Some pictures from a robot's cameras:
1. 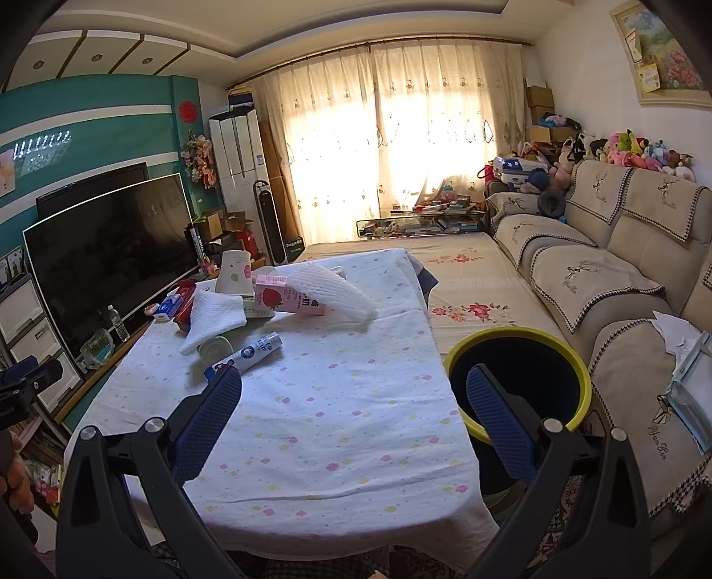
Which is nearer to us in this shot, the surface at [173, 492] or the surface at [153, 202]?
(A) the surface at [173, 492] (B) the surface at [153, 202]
(A)
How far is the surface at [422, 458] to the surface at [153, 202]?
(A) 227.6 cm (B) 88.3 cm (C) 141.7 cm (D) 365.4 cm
(A)
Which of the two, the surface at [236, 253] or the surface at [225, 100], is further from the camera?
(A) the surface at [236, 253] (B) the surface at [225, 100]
(B)
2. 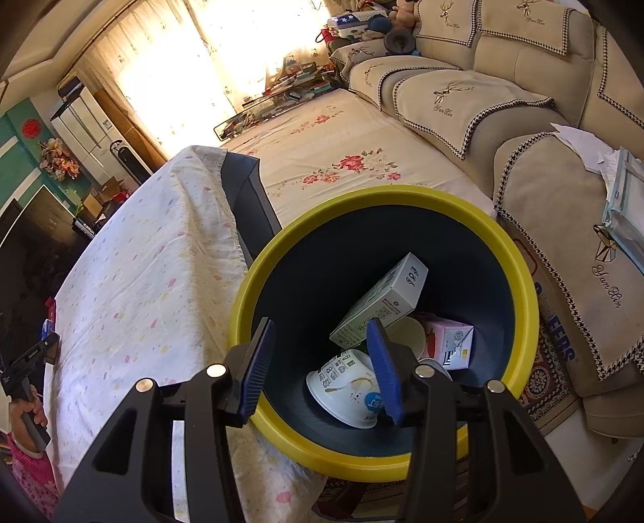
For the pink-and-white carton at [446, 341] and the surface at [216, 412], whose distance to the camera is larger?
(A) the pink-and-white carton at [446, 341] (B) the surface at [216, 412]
(A)
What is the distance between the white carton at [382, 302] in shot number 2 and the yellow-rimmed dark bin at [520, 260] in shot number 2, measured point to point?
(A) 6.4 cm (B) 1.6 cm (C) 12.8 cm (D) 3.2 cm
(C)
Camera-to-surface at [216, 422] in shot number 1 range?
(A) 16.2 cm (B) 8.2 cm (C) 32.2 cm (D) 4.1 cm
(B)
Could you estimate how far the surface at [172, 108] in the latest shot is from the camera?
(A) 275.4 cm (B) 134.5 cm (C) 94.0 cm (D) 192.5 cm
(D)
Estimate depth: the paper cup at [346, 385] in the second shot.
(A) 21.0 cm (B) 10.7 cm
(A)
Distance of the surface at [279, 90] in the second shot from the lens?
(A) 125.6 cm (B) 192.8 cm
(B)
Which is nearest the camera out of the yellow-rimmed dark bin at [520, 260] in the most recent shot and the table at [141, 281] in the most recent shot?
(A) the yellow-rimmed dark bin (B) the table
(A)
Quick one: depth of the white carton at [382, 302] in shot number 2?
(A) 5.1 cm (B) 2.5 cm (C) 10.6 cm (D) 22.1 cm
(D)
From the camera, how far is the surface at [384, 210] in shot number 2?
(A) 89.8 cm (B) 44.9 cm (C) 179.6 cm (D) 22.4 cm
(D)
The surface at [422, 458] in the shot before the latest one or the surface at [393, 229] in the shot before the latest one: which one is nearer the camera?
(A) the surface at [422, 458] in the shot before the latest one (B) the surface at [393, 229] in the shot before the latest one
(A)
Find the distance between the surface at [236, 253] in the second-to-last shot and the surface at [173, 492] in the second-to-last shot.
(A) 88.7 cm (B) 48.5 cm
(B)
